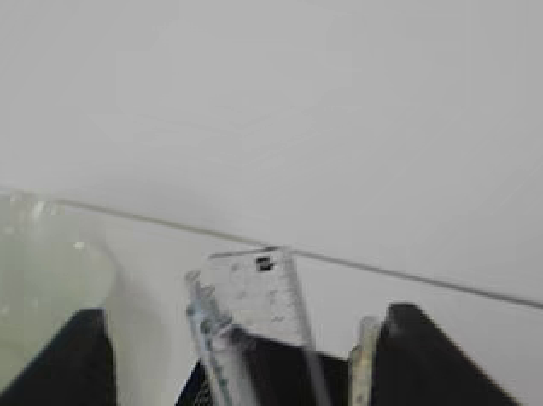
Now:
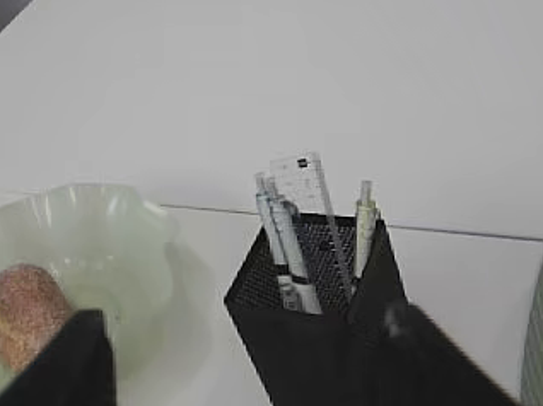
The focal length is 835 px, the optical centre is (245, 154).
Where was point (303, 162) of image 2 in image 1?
[265, 263]
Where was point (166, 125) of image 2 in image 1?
[133, 88]
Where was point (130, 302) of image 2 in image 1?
hidden
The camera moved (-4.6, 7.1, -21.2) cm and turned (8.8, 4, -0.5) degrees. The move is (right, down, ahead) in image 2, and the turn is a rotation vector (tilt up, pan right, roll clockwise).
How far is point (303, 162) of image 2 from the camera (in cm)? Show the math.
Same point in image 1: (265, 263)
Lens distortion: small
With the camera's turn undone = (265, 263) rotated by (-8.8, -4, 0.5) degrees = (205, 397)
Shift in y = 397 - 162 = 235 px
Pixels from centre = 397 - 154 = 243 px
Depth = (focal length * move down - pixels from centre * move ahead) / shift = (835 * 7.1 - 243 * (-21.2)) / 235 = (5928.5 - (-5151.6)) / 235 = 11080.1 / 235 = 47.1 cm
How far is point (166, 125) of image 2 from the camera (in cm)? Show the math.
Same point in image 1: (133, 88)
Lens distortion: small
With the camera's turn undone = (133, 88) rotated by (-8.8, -4, 0.5) degrees = (73, 215)
Shift in x = 73 - 166 = -93 px
Pixels from centre = 73 - 245 = -172 px
Depth = (focal length * move right - pixels from centre * move ahead) / shift = (835 * (-4.6) - (-172) * (-21.2)) / (-93) = (-3841 - 3646.4) / (-93) = -7487.4 / (-93) = 80.5 cm
